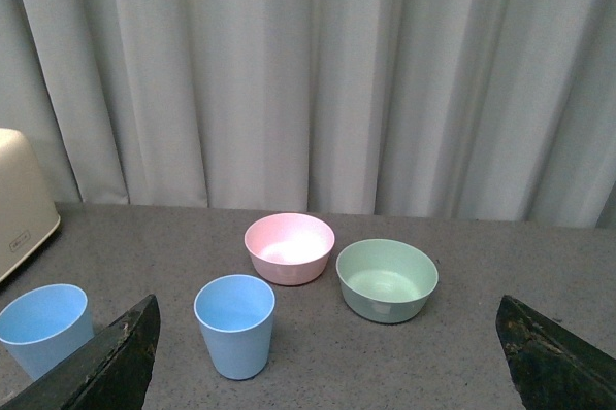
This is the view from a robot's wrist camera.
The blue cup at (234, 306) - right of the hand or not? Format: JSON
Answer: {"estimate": false}
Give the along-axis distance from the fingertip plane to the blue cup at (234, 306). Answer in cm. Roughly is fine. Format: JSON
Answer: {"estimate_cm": 26}
